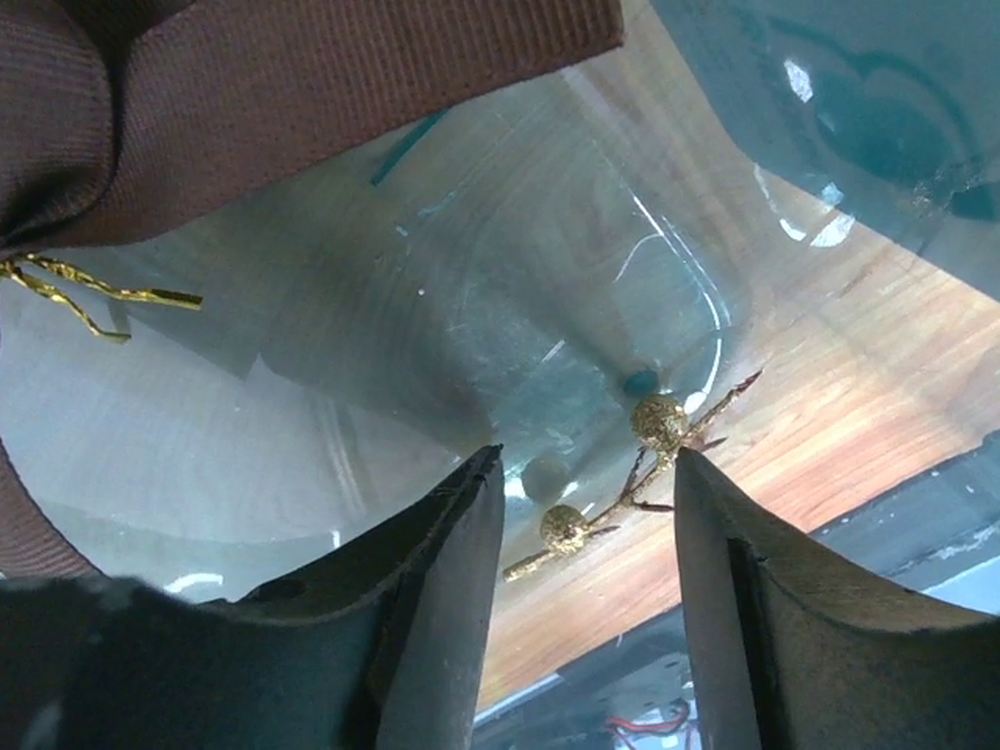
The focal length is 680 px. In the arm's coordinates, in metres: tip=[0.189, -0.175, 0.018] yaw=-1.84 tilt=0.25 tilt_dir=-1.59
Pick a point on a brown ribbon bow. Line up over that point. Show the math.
Brown ribbon bow: pixel (114, 113)
Where the gripper would land: (572, 410)
Error right in the picture: about -0.053 m
Error up in the picture: about 0.088 m
Picture right, in the arm's axes = (cos(yaw), sin(yaw)) = (cos(-1.84), sin(-1.84)) = (-0.266, -0.964)
Picture up, in the arm's axes = (-sin(yaw), cos(yaw)) = (0.964, -0.266)
Move = error right * picture right + error up * picture up = -0.053 * (-0.266, -0.964) + 0.088 * (0.964, -0.266) = (0.099, 0.028) m
New position = tip + move = (0.189, -0.175) + (0.099, 0.028) = (0.288, -0.147) m
Distance to move = sqrt(0.099^2 + 0.028^2) = 0.103 m
Lined up already (within 0.02 m)? 0.103 >= 0.02, so no
